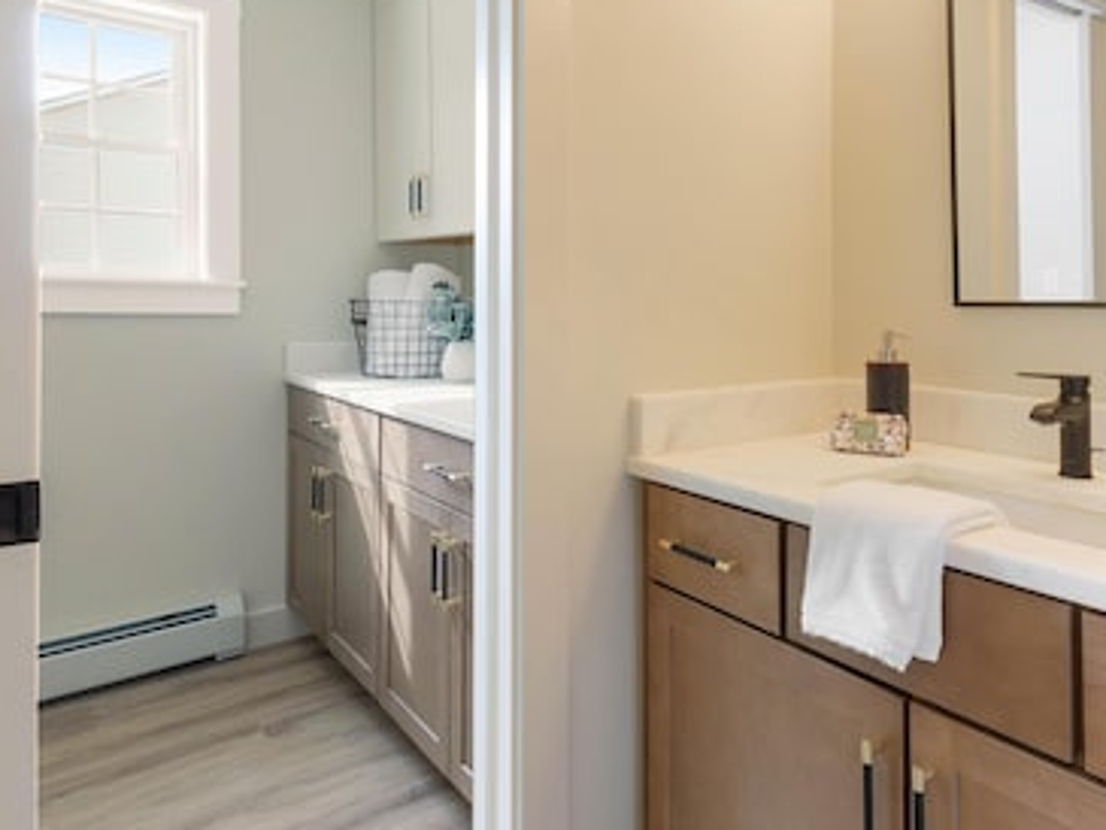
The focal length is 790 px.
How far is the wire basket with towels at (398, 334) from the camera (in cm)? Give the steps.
Edges: (354, 339), (448, 339)
True span ≈ 31.5 cm
Apparent span = 448 - 354 = 94 px
Distance from the camera = focal length · true span / apparent span = 790 · 31.5 / 94 = 264.7 cm
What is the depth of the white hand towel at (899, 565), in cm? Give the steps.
Edges: (921, 487), (856, 653)
True span ≈ 21.8 cm
Apparent span = √((921 - 856)² + (653 - 487)²) = 178 px
Distance from the camera = focal length · true span / apparent span = 790 · 21.8 / 178 = 96.8 cm
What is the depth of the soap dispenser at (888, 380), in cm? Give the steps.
Edges: (888, 330), (888, 415)
True span ≈ 16.2 cm
Apparent span = 415 - 330 = 85 px
Distance from the camera = focal length · true span / apparent span = 790 · 16.2 / 85 = 150.6 cm
